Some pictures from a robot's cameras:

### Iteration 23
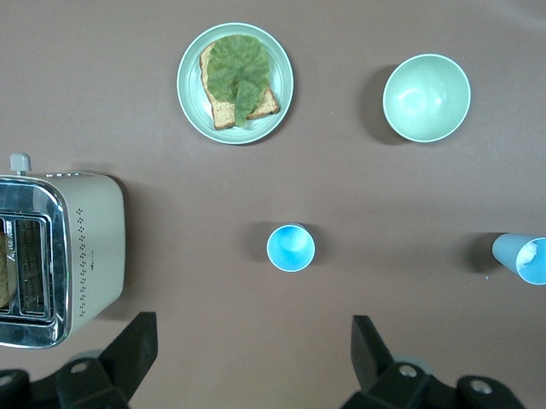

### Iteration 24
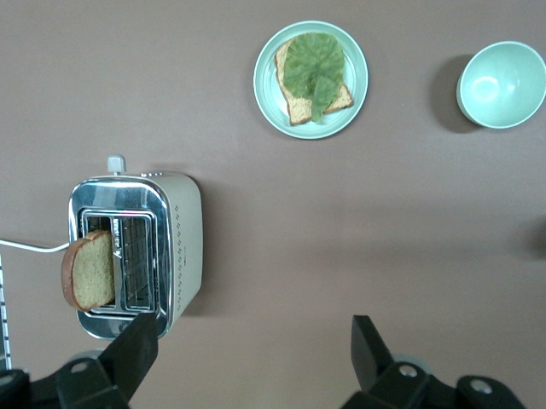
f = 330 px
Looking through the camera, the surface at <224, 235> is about 25.6 inches away.
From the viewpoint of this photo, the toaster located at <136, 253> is 19.5 inches away.
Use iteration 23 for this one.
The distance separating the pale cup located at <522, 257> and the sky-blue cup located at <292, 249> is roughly 15.8 inches.
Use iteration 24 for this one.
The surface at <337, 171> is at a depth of 24.4 inches.
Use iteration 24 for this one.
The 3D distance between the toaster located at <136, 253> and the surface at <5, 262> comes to 16.1 inches.
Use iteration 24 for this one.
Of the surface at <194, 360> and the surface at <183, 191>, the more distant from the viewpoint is the surface at <194, 360>.
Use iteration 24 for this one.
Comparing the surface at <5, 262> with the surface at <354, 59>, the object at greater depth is the surface at <5, 262>.
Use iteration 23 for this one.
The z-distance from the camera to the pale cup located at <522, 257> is 22.4 inches.
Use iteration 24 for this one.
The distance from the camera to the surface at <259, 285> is 26.0 inches.
